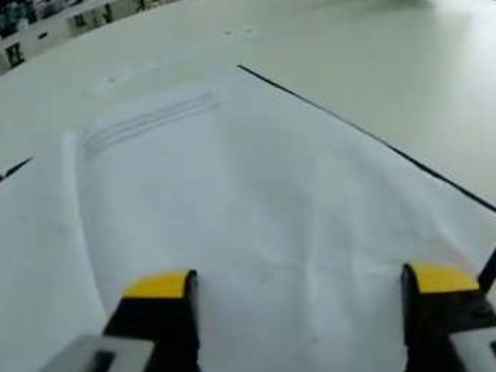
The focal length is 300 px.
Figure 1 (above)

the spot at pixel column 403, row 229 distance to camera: 5.1 inches
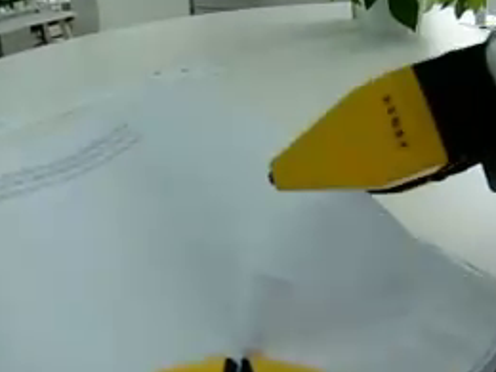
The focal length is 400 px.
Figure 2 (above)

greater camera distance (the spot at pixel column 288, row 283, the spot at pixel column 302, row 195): the spot at pixel column 302, row 195
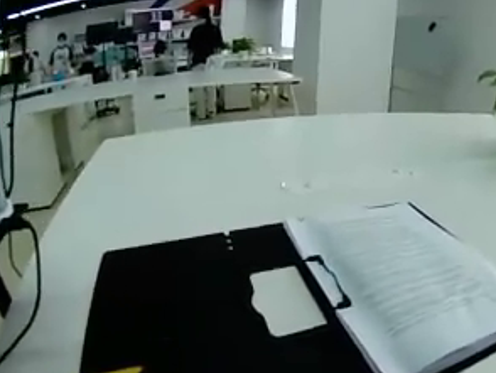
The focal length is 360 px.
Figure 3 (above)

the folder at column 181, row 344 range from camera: 12.6 inches
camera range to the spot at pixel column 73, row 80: 185.0 inches
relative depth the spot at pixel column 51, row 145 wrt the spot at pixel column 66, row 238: 78.7 inches
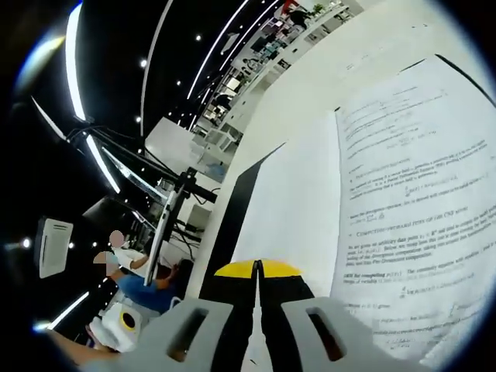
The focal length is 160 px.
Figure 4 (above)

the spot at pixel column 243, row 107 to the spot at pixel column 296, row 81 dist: 80.3 inches
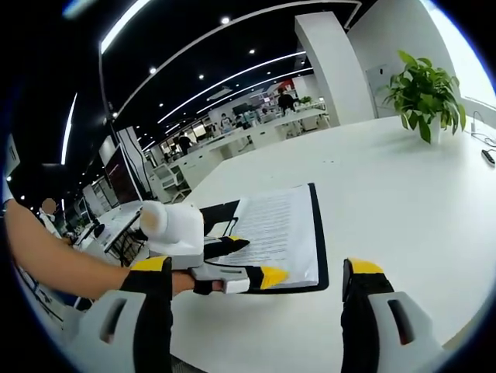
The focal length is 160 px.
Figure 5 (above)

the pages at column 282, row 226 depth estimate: 13.1 inches
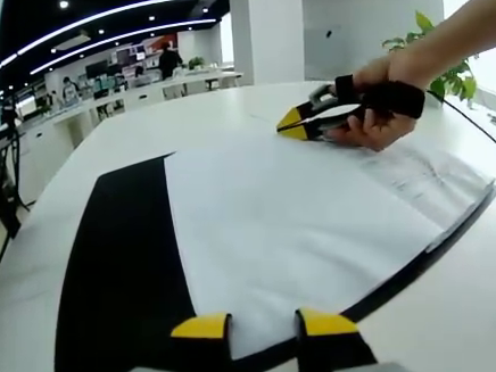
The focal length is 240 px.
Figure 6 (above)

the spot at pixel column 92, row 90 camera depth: 167.8 inches
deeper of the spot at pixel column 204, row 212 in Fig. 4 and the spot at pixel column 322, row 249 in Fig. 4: the spot at pixel column 204, row 212 in Fig. 4
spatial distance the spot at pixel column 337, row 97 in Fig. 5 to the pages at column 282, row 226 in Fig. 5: 106.4 inches
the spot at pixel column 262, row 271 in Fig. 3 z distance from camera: 16.5 inches
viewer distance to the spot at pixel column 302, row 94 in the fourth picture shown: 13.4 inches
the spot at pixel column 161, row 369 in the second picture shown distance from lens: 4.5 inches
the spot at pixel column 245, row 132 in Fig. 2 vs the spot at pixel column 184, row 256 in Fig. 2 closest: the spot at pixel column 184, row 256 in Fig. 2
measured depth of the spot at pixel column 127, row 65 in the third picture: 194.3 inches
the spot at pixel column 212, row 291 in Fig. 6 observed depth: 5.2 inches
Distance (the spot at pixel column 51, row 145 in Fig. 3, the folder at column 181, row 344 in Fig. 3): 107.8 inches
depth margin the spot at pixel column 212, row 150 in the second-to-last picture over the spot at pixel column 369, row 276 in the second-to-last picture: 103.9 inches
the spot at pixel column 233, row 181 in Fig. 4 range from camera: 18.1 inches
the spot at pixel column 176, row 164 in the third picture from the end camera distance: 160.3 inches
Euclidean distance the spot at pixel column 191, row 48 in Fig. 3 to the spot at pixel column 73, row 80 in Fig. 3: 76.2 inches
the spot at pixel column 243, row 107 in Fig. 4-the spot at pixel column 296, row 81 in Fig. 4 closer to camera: the spot at pixel column 296, row 81 in Fig. 4
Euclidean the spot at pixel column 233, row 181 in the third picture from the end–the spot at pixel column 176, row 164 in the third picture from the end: 165.9 inches
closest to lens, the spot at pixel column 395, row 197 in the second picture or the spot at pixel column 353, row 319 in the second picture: the spot at pixel column 353, row 319 in the second picture
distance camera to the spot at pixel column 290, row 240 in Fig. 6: 6.4 inches
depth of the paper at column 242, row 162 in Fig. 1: 7.5 inches
